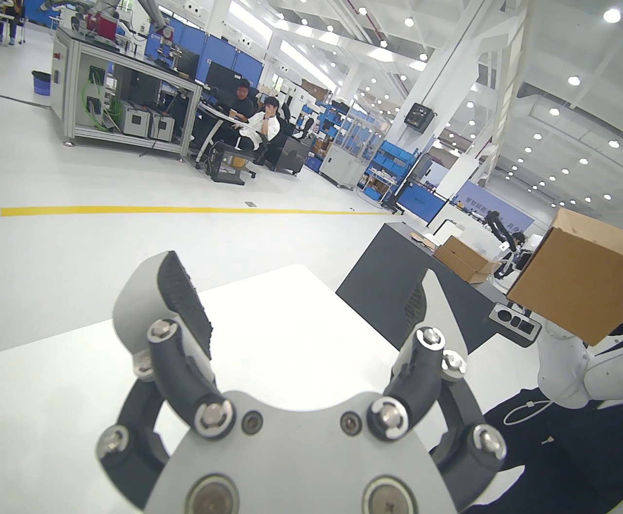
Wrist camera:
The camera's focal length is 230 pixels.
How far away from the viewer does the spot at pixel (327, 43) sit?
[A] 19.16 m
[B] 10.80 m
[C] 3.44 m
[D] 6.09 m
D
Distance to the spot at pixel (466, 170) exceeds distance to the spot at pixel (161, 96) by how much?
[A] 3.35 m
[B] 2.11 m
A
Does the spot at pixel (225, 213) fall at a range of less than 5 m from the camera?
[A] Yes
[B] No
A
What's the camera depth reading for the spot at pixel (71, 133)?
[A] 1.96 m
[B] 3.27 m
A
